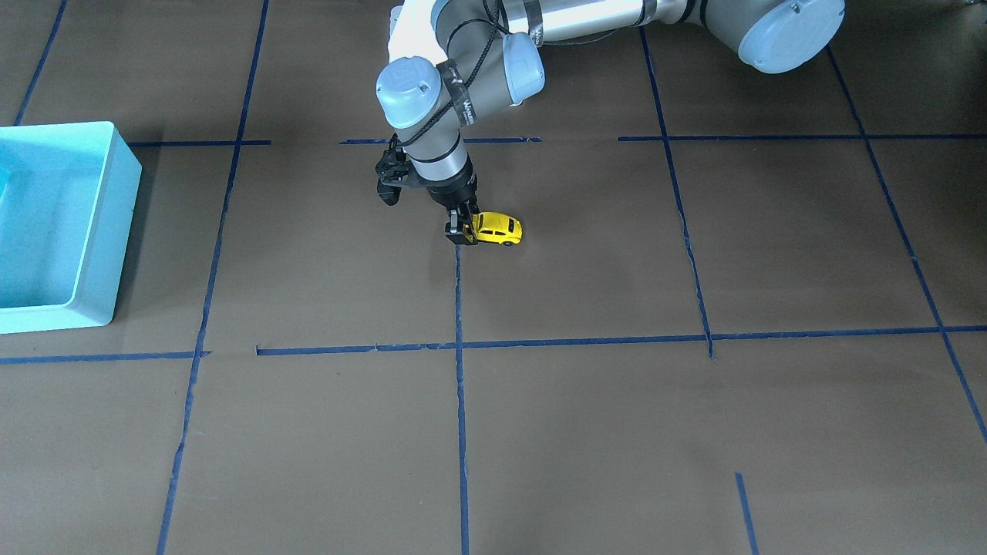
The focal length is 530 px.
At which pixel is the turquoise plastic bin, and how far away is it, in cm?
(69, 192), 91.0 cm
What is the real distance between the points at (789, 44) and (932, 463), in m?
0.642
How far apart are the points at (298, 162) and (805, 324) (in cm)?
91.8
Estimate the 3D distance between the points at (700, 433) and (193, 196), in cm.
91.7
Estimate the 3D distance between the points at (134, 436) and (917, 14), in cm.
173.6
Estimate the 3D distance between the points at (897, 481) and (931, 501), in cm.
5.3
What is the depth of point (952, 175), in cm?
101.7
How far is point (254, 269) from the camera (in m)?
0.874
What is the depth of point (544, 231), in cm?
92.3
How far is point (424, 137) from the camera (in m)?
0.645
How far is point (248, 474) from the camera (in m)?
0.747
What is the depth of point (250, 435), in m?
0.765
